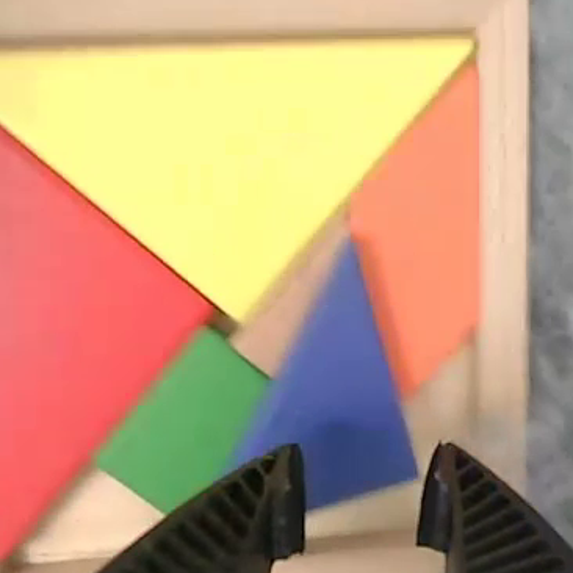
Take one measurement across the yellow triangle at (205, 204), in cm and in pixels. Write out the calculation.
Physical span ≈ 4.8 cm
Edge pixels: (200, 44), (208, 299)
Span in pixels = √((208 - 200)² + (299 - 44)²) = 255 px
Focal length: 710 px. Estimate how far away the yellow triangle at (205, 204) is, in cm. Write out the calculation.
Distance = focal length · physical span / span in pixels = 710 · 4.8 / 255 = 13.4 cm
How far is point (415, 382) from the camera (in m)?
0.15
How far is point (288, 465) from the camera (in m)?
0.12
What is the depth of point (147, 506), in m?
0.16
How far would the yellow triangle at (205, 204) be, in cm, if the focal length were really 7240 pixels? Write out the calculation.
Distance = focal length · physical span / span in pixels = 7240 · 4.8 / 255 = 136.3 cm
